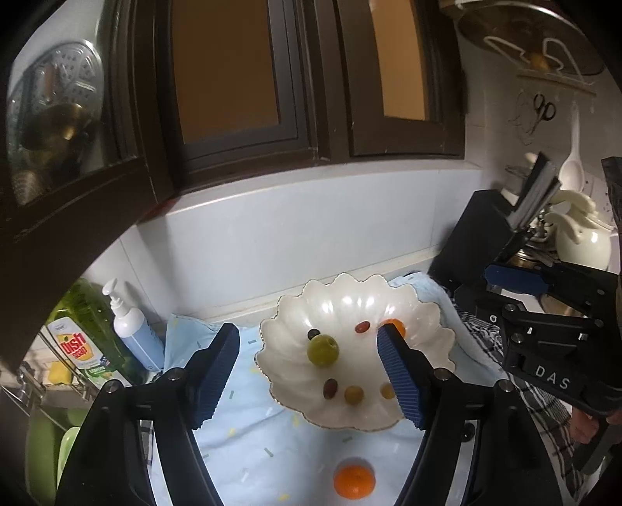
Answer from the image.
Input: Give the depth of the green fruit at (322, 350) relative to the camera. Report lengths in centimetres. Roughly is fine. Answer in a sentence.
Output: The distance between the lens and the green fruit at (322, 350) is 32 cm.
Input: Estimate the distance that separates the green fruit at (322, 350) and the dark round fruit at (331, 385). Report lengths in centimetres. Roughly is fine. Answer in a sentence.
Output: The dark round fruit at (331, 385) lies at a distance from the green fruit at (322, 350) of about 5 cm.
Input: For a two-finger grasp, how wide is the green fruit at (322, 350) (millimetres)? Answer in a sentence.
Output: The green fruit at (322, 350) is roughly 46 mm across.
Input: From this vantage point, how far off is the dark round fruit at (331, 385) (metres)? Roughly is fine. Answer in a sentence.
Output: The distance between the lens and the dark round fruit at (331, 385) is 0.30 m.
